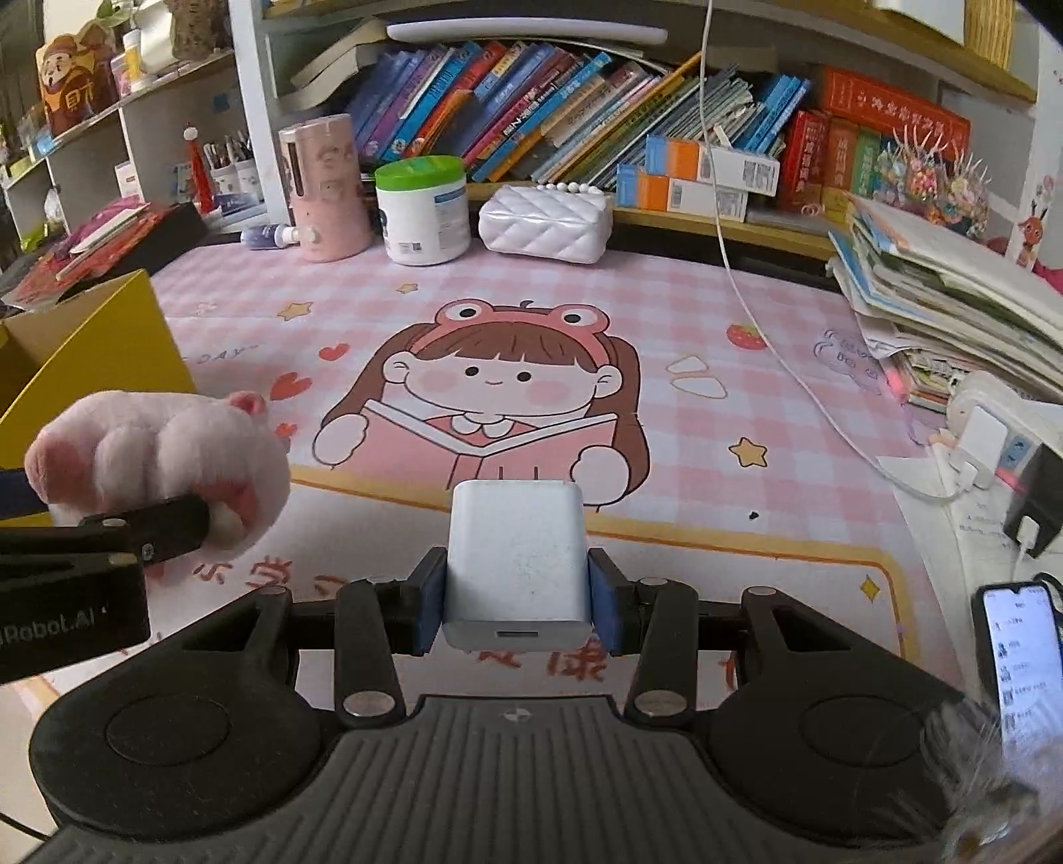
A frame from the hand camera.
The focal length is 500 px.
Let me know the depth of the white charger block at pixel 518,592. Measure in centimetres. 12.4
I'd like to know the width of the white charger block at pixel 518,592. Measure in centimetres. 3.7
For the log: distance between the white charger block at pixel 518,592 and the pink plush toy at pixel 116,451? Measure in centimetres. 13.3
